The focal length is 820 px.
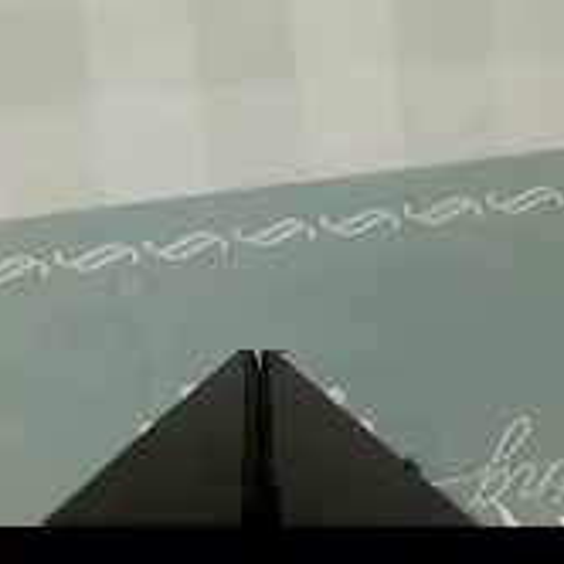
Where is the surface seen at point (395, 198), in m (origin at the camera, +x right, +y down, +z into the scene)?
(0.046, -0.034, 0.329)

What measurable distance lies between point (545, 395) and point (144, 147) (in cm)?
19.9

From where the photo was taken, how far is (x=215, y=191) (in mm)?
318

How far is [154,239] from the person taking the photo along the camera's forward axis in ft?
1.042

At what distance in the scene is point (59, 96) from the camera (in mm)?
302

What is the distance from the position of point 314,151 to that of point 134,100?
72mm

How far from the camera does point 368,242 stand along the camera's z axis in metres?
0.331

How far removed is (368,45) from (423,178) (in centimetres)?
5.7

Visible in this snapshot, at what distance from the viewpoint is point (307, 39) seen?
311 millimetres

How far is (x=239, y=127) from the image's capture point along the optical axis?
1.030 feet

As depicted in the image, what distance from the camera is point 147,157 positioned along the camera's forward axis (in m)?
0.311

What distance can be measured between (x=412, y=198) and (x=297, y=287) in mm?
59

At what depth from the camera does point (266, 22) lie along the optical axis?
308 millimetres

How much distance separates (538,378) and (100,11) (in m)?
0.233

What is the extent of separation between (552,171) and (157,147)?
16.1 cm

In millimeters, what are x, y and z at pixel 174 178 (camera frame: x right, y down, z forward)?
(-41, -40, 314)

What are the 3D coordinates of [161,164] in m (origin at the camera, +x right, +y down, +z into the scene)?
(-0.046, -0.045, 0.312)

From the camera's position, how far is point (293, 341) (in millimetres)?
333
